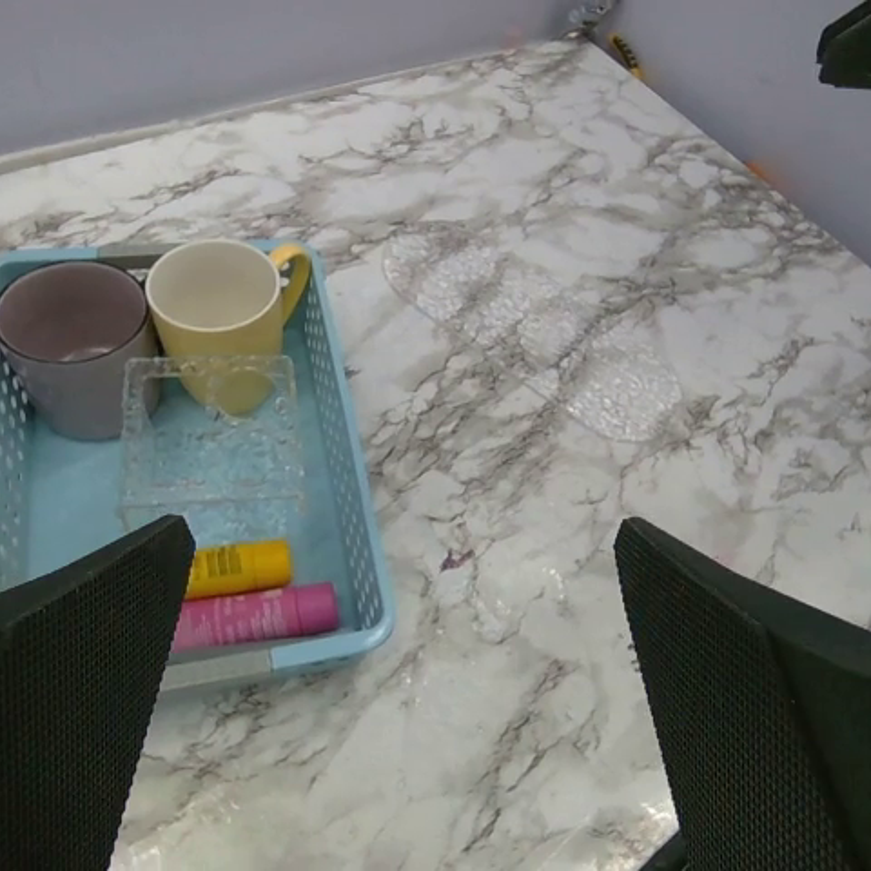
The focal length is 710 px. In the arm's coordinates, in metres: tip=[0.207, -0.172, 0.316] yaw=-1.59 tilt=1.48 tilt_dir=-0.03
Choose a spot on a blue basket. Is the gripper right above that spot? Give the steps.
Blue basket: at (39, 490)
Spot straight below the gripper: (326, 782)
Offset right in the picture ≈ -0.199 m
Offset up in the picture ≈ 0.164 m
Picture right, in the arm's axes = (cos(yaw), sin(yaw)) = (cos(-1.59), sin(-1.59)) = (-0.019, -1.000)
Picture up, in the arm's axes = (-sin(yaw), cos(yaw)) = (1.000, -0.019)
Move = offset right · picture right + offset up · picture up = -0.199 · (-0.019, -1.000) + 0.164 · (1.000, -0.019) = (0.168, 0.196) m
Goal = tip + move = (0.207, -0.172) + (0.168, 0.196) = (0.375, 0.024) m
Distance to move = √(0.168² + 0.196²) = 0.258 m
Lined up (within 0.02 m)? 0.258 ≥ 0.02, so no
